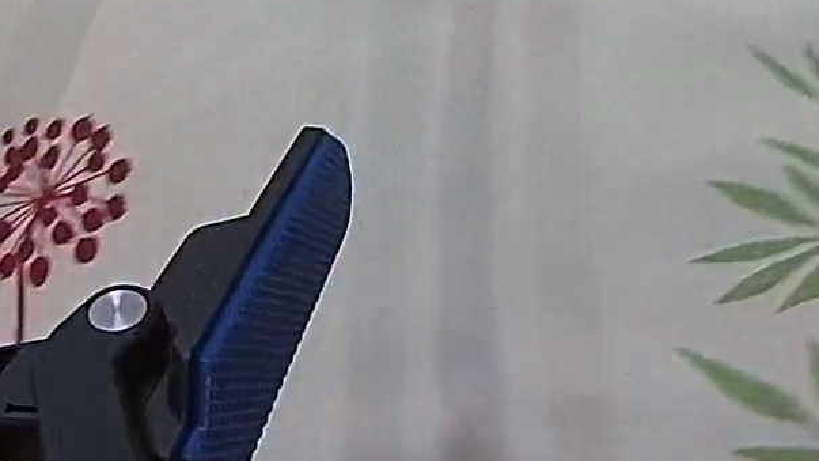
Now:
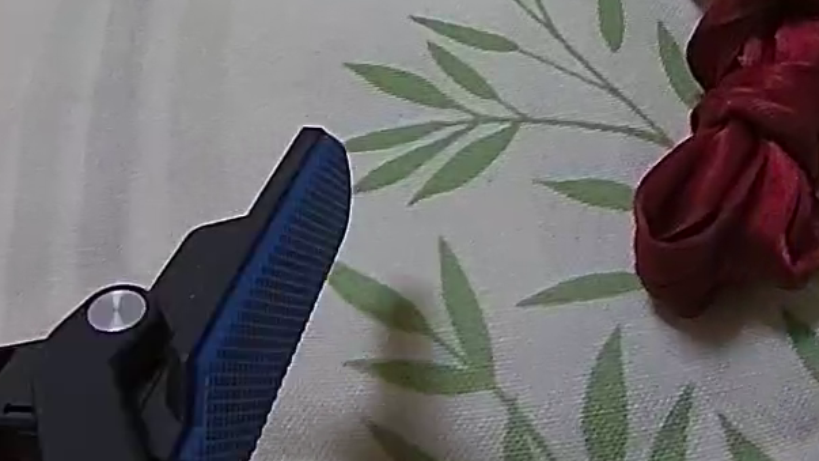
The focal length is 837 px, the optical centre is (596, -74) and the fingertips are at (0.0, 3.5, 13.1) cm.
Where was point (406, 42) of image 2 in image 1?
[761, 163]
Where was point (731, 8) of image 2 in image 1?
out of view
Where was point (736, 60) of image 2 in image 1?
out of view
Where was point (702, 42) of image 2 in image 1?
out of view
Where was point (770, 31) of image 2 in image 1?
out of view
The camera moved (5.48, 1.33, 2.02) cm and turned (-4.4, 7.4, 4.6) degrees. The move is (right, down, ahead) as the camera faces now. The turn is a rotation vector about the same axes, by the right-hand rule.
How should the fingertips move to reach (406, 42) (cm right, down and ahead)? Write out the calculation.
In image 1: (761, 163)
Lens distortion: small
Without the rotation = (761, 163) rotated by (4.4, -7.4, -4.6) degrees = (664, 82)
Shift in x = 664 − 406 = 258 px
Pixels from centre = 664 − 596 = 68 px
Depth = (focal length × move right − pixels from centre × move ahead) ÷ shift = (837 × 5.48 − 68 × 2.02) ÷ 258 = (4586.76 − 137.36) ÷ 258 = 4449.4 ÷ 258 = 17.2 cm
Right of the camera = (x − centre x) × depth ÷ focal length = (406 − 596) × 17.2 ÷ 837 = -3.9 cm
Down from the camera = (y − centre y) × depth ÷ focal length = (42 − (-74)) × 17.2 ÷ 837 = 2.4 cm
From the fingertips = (right, down, depth) − fingertips = (-3.9, 2.4, 17.2) − (0.0, 3.5, 13.1) = (-3.9, -1.1, 4.1) cm
Is that point where the fingertips would close? no
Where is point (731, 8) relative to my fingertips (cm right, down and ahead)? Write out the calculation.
In image 1: out of view, so can't triangulate
Depth by eye ≈ 14.5 cm
Right of the camera = (x − centre x) × depth ÷ focal length = (731 − 596) × 14.5 ÷ 837 = 2.3 cm
Down from the camera = (y − centre y) × depth ÷ focal length = (8 − (-74)) × 14.5 ÷ 837 = 1.4 cm
From the fingertips = (right, down, depth) − fingertips = (2.3, 1.4, 14.5) − (0.0, 3.5, 13.1) = (2.3, -2.1, 1.4) cm
Is that point where the fingertips would close? no
